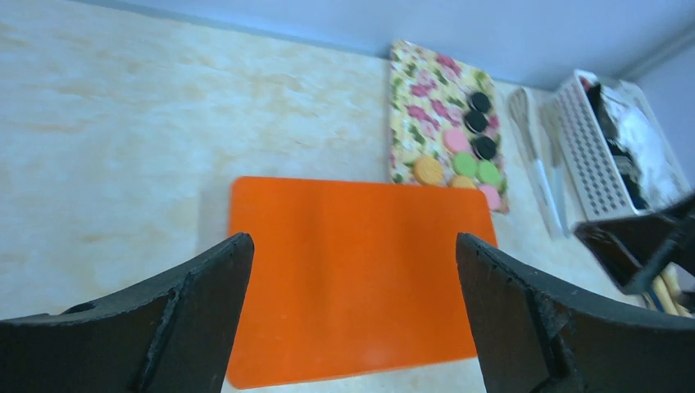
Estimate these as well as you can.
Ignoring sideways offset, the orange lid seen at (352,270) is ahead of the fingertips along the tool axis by 9 centimeters.
